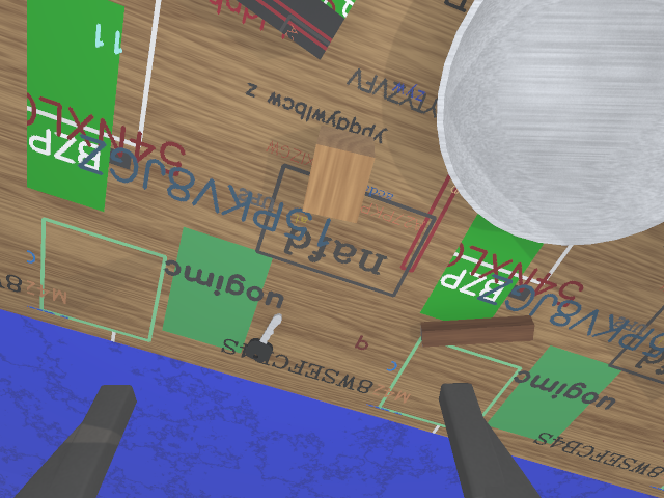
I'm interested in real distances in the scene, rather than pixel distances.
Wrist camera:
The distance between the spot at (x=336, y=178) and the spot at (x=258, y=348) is 157 millimetres.
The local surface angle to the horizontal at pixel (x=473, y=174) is 49 deg.
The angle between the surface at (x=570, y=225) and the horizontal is 52 deg.
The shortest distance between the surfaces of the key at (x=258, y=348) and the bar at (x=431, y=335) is 96 millimetres.
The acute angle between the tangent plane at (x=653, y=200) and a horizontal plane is 50 deg.
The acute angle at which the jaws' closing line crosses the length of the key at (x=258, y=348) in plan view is 63 deg.
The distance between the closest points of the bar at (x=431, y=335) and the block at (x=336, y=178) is 103 millimetres.
